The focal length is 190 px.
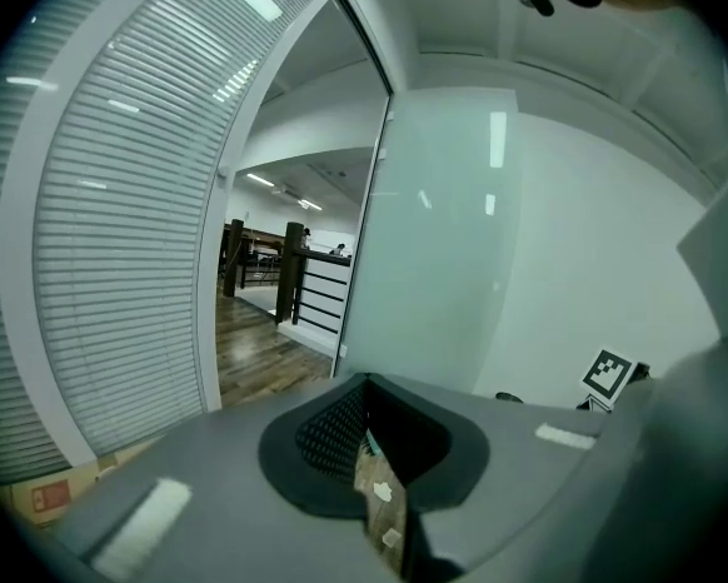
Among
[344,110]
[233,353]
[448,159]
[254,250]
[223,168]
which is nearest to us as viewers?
[223,168]

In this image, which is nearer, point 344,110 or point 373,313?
point 373,313

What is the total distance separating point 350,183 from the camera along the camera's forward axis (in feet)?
12.10

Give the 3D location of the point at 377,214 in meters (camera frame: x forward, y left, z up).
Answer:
(1.160, -0.085, 0.501)

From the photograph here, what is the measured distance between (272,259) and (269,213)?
56.18 inches

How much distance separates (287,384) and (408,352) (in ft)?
3.04

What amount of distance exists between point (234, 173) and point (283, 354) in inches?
63.89

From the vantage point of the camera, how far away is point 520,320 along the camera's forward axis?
107.6 cm

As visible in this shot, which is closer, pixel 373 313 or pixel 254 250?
pixel 373 313

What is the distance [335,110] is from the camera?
5.853ft

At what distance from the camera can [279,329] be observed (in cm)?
212.8

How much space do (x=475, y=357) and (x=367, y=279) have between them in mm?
792

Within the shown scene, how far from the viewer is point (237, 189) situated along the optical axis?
11.992 feet

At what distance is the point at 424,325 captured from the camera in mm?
1046

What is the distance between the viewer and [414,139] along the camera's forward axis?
1.01m

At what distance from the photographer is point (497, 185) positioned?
81.8 centimetres

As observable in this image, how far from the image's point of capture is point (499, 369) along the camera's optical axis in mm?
1155

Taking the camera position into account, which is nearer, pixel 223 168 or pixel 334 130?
pixel 223 168

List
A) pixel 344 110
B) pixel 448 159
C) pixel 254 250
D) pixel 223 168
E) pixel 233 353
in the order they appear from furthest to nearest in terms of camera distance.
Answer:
pixel 254 250 > pixel 344 110 > pixel 233 353 > pixel 448 159 > pixel 223 168

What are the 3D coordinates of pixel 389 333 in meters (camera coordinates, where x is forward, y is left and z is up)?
(1.145, -0.158, -0.261)

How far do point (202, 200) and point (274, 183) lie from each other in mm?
4844

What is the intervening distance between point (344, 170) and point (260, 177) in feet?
7.10

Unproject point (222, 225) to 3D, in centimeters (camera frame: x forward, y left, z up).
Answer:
(40.9, 37.4, 16.8)
